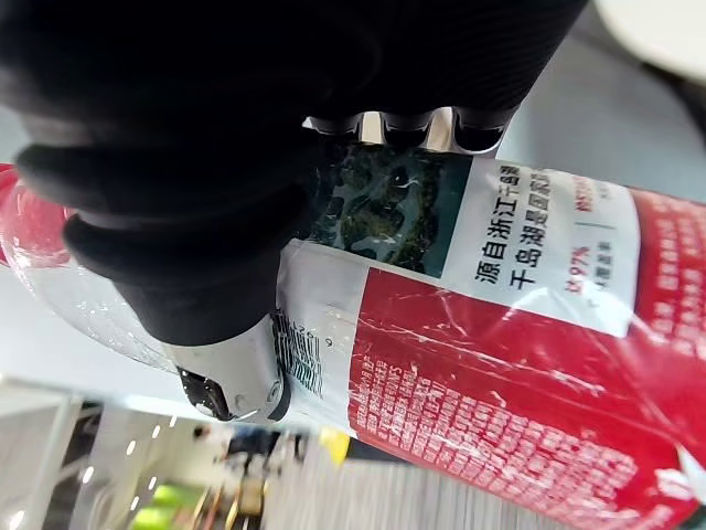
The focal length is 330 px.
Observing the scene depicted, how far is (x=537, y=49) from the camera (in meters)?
0.061

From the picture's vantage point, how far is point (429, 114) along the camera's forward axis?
99 millimetres

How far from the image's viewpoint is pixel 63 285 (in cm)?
11.9

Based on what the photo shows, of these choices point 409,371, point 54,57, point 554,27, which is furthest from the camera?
point 409,371

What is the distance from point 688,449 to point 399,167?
0.085 meters

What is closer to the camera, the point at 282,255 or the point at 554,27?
the point at 554,27

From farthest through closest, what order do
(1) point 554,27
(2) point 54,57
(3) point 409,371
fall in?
(3) point 409,371, (1) point 554,27, (2) point 54,57

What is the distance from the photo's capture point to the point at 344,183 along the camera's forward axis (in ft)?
0.280

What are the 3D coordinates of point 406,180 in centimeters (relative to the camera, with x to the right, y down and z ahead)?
(1.5, -2.4, 8.2)

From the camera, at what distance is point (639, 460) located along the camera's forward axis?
6.8 cm

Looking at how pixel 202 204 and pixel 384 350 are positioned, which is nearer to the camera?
pixel 202 204

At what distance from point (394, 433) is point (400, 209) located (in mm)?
59

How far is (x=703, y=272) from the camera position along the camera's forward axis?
68 mm

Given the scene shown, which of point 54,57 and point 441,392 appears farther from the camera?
point 441,392

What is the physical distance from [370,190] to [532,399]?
59 millimetres

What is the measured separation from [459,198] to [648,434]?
0.062 m

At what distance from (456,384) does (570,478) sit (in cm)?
3.4

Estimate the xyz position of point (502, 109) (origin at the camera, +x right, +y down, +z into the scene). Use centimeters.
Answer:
(3.8, -4.1, 8.1)

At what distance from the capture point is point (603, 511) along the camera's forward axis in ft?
0.253

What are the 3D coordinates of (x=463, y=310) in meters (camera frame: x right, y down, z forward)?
(0.026, 0.007, 0.073)

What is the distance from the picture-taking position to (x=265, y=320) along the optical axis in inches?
3.00

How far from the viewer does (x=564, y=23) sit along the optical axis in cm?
5.8
